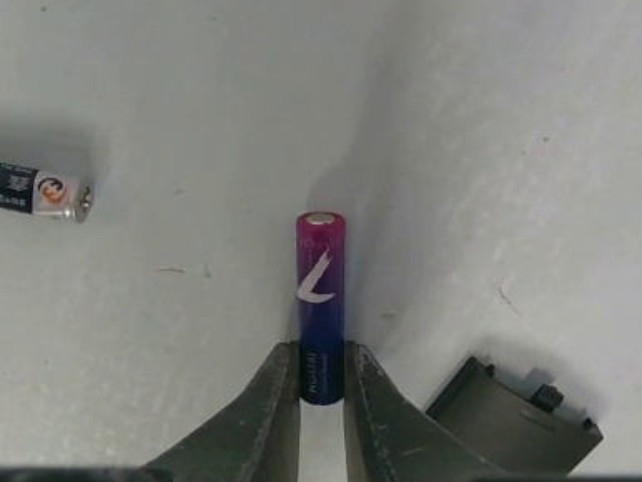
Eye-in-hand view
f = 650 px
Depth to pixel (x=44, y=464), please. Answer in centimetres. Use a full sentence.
Looking through the camera, pixel (x=44, y=464) is about 17.2 centimetres away.
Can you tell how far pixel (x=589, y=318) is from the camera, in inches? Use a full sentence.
Pixel (x=589, y=318) has a depth from the camera of 5.8 inches.
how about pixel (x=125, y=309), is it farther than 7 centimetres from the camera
Yes
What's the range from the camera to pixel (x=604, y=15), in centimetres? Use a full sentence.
Pixel (x=604, y=15) is at a depth of 12.4 centimetres.
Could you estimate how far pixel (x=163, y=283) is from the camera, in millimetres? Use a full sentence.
The distance between the lens and pixel (x=163, y=283) is 146 millimetres.
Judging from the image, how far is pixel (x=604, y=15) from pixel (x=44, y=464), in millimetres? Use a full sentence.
As the crow flies, pixel (x=604, y=15) to pixel (x=44, y=464) is 171 millimetres.
